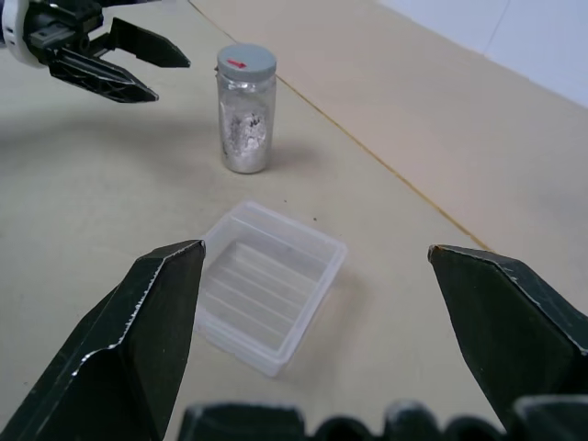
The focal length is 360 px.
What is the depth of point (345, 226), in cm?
33.3
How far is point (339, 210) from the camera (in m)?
0.346
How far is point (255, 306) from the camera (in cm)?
26.8
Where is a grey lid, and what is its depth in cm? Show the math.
Pixel: (242, 62)
Endpoints: (218, 62), (276, 62)
Span in the image = 276 - 218 = 58 px
Actual span ≈ 4.8 cm
Depth = focal length × actual span / span in the image = 360 × 4.8 / 58 = 29.8 cm
